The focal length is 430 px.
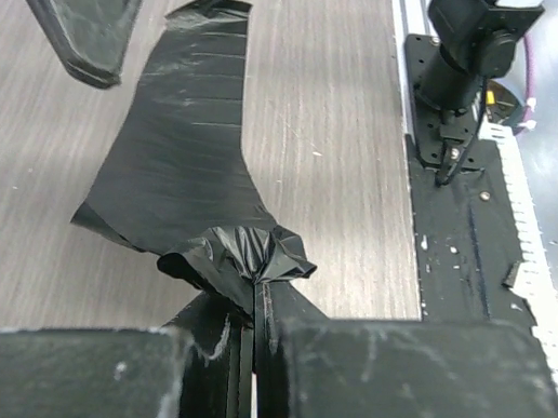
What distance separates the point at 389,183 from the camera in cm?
43.8

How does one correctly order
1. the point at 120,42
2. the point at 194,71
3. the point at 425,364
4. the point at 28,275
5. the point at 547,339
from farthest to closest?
1. the point at 194,71
2. the point at 547,339
3. the point at 28,275
4. the point at 120,42
5. the point at 425,364

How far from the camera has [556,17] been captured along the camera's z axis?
0.606m

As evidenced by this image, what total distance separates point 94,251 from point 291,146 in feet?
0.711

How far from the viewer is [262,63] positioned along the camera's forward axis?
0.496 metres

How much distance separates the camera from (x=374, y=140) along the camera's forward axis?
18.18 inches

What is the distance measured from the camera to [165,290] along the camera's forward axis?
35.6 cm

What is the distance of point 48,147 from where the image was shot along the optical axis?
0.406m

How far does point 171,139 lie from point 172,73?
9.5 cm

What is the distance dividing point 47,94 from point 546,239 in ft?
1.746

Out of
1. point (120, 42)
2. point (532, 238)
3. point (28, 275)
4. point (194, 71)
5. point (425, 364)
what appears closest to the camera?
point (425, 364)

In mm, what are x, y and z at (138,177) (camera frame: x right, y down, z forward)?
(-131, -29, 393)

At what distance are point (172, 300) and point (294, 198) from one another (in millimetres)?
150

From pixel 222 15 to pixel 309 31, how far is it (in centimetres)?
11.2

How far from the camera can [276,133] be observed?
1.475ft

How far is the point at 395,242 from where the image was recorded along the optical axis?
15.98 inches

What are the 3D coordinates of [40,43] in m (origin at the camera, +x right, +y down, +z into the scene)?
(-0.272, -0.189, 0.469)

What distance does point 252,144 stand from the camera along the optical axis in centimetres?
43.9

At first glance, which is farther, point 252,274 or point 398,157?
point 398,157

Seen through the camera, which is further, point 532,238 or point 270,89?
point 270,89

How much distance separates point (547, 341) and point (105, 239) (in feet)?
1.304

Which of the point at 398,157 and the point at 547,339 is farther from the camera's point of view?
the point at 398,157

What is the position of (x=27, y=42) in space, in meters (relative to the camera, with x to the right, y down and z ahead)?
(-0.286, -0.190, 0.467)
